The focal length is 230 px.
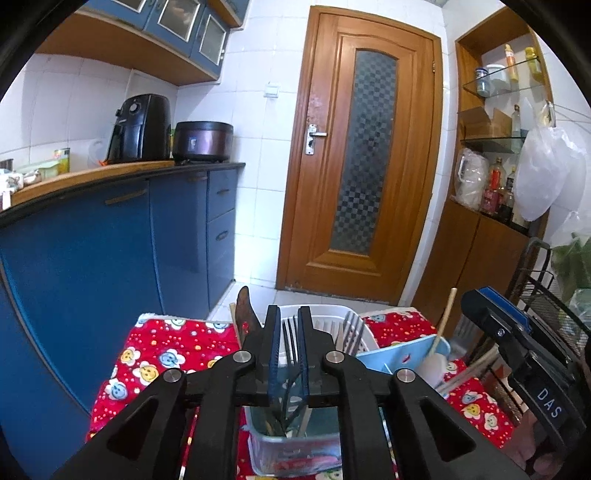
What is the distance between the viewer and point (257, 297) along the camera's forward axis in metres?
1.421

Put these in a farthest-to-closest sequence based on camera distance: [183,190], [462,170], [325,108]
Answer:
[325,108] > [462,170] > [183,190]

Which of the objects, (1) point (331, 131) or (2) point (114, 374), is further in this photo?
(1) point (331, 131)

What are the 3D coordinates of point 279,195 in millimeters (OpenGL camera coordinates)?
(-69, 337, -1297)

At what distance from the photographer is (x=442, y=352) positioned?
0.581 ft

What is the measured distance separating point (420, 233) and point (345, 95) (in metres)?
0.937

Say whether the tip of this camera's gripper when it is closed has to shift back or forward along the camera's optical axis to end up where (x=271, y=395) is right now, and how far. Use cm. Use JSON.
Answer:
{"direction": "back", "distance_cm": 6.7}

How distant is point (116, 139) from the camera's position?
0.569m

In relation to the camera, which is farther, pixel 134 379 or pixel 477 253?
pixel 477 253

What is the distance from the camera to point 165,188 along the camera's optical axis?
0.610 metres

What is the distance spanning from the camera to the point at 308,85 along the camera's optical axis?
1021 millimetres

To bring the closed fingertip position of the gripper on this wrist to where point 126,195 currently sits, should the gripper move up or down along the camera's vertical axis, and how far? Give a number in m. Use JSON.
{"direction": "up", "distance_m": 0.176}

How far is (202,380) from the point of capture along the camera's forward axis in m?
0.063

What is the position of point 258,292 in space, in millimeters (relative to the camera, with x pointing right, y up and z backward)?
(-209, -256, -1459)

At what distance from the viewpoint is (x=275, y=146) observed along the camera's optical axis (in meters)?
1.189

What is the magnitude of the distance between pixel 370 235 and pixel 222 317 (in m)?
0.983

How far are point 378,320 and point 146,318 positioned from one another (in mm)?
428

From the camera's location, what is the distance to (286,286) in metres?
1.513

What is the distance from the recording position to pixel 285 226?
53.26 inches

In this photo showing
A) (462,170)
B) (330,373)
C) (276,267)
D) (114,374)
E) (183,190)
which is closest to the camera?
(330,373)

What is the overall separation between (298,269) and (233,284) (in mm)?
444

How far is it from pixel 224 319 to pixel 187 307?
12.74 inches

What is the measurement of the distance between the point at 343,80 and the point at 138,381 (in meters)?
1.469

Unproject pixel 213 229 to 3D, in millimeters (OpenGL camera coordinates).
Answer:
(-377, 117, -1067)

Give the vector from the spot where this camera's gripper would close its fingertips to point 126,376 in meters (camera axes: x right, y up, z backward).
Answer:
(-0.229, -0.137, -0.090)

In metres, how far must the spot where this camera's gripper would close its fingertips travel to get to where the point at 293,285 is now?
1.383
